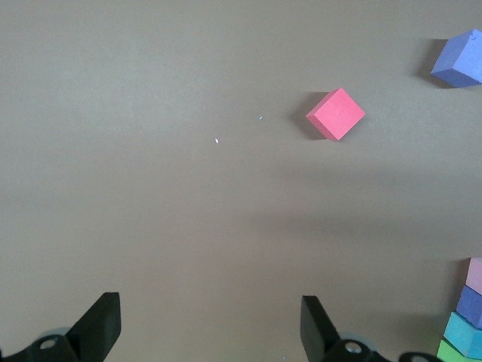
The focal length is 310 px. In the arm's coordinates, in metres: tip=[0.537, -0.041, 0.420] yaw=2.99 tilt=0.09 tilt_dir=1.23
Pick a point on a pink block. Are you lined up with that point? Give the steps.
Pink block: pixel (336, 114)
Where the gripper would land: (228, 187)
Gap right in the picture ≈ 0.178 m
Gap up in the picture ≈ 0.125 m
Picture right, in the arm's axes = (cos(yaw), sin(yaw)) = (cos(2.99), sin(2.99)) = (-0.989, 0.151)
Picture up, in the arm's axes = (-sin(yaw), cos(yaw)) = (-0.151, -0.989)
Move = gap right × picture right + gap up × picture up = 0.178 × (-0.989, 0.151) + 0.125 × (-0.151, -0.989) = (-0.195, -0.097) m
Target = tip + move = (0.537, -0.041) + (-0.195, -0.097) = (0.342, -0.138) m
Distance to move = √((-0.195)² + (-0.097)²) = 0.218 m
Lined up (within 0.02 m)? 0.218 ≥ 0.02, so no
